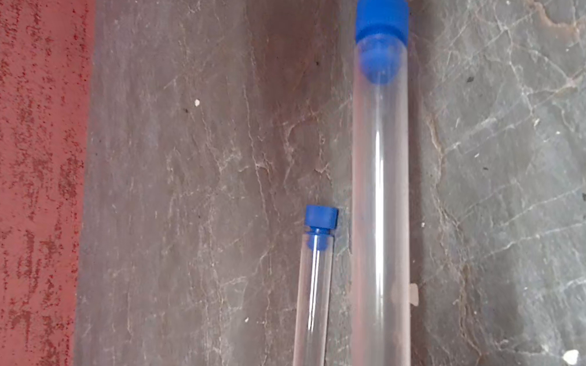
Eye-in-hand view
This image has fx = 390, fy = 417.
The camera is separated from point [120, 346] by 39 cm.
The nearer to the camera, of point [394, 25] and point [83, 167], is point [394, 25].
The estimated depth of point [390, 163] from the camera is 10 cm.
